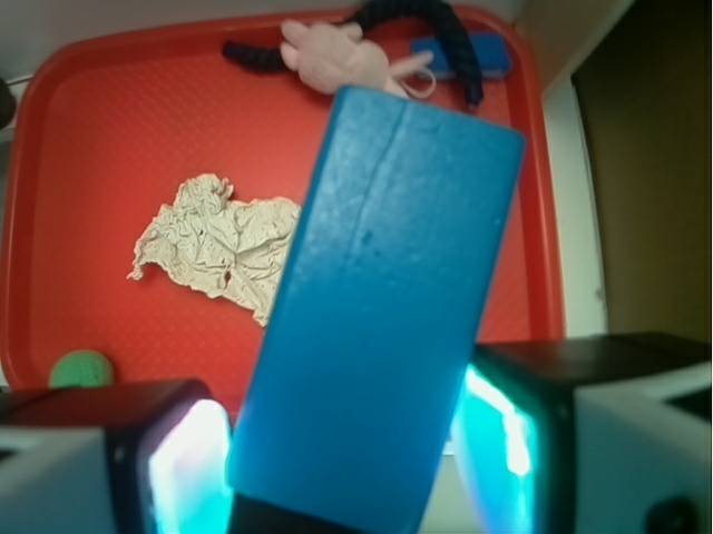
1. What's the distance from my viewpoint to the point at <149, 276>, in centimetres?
Somewhere near 26.3 centimetres.
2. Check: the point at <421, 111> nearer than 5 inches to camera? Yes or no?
yes
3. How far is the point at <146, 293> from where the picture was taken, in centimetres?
The camera is 26.3 centimetres from the point at <146, 293>.
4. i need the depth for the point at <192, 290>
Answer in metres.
Roughly 0.262 metres.
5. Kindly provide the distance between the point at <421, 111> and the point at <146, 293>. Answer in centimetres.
Looks like 25.2 centimetres.
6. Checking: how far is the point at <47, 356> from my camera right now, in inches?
The camera is 10.4 inches from the point at <47, 356>.
